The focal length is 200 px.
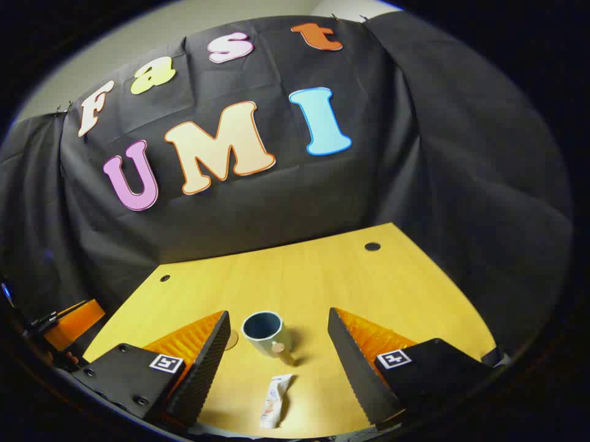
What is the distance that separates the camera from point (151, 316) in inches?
17.31

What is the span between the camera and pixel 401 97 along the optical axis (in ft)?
1.49

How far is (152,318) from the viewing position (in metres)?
0.43

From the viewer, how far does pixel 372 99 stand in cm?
47.7

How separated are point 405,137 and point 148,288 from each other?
1178 millimetres

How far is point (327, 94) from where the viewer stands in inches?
18.96

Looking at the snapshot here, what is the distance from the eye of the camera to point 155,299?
53.3cm

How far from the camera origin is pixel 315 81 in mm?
450

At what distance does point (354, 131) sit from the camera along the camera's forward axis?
1.838ft

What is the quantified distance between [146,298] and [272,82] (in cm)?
94.4

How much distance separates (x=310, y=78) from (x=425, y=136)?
1.481 feet

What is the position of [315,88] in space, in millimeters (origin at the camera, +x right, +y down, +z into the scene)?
(72, -457, 469)

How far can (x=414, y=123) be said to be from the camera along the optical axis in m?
0.52

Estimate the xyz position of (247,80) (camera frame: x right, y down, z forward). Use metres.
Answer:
(-0.131, -0.491, 0.440)

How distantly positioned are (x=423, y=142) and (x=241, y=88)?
65.6 cm

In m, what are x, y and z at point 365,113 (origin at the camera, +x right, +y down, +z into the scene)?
(0.238, -0.396, 0.525)
